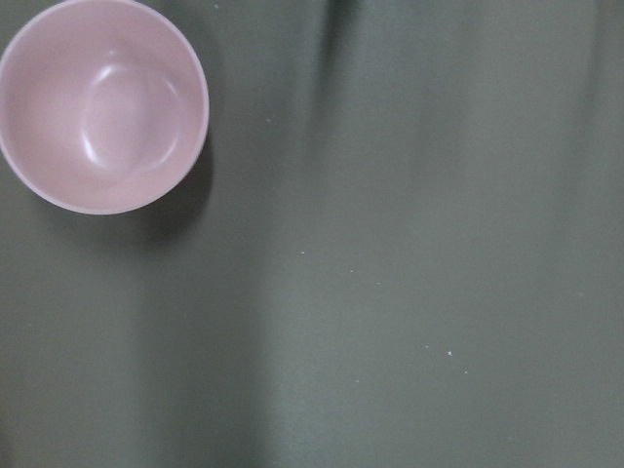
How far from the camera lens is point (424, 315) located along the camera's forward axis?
345 millimetres

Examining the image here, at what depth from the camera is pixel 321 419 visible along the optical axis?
348 mm

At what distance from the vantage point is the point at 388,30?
13.10 inches

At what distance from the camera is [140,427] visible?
0.346 m

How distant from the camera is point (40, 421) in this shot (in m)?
0.345

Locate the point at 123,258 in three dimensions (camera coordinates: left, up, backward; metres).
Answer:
(0.143, -0.020, -0.340)

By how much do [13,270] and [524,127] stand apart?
39.9 cm

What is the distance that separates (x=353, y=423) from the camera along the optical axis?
348 millimetres

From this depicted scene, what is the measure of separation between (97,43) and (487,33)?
0.914 ft

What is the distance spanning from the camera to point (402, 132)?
0.337m

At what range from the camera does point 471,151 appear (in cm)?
33.8

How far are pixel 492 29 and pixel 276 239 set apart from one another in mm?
224

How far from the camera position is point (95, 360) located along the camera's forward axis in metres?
0.343

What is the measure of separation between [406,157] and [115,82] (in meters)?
0.221

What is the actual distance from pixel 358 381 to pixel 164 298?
0.161m

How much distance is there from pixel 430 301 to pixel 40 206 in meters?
0.303

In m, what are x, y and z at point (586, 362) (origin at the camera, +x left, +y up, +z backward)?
(-0.212, -0.101, -0.348)

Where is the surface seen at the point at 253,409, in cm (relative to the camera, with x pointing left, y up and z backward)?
(4.6, -13.7, -34.7)
